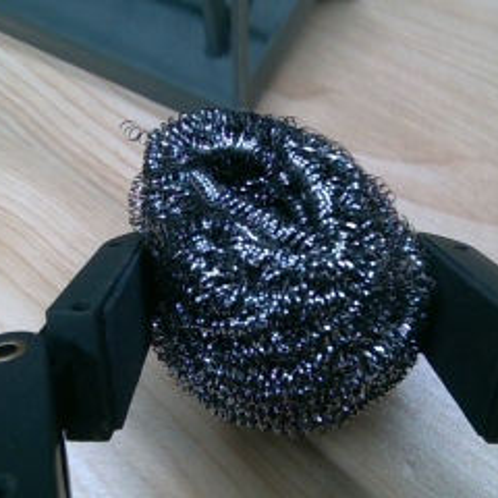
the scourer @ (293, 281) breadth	4.9 cm
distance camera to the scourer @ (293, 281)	7.3 cm
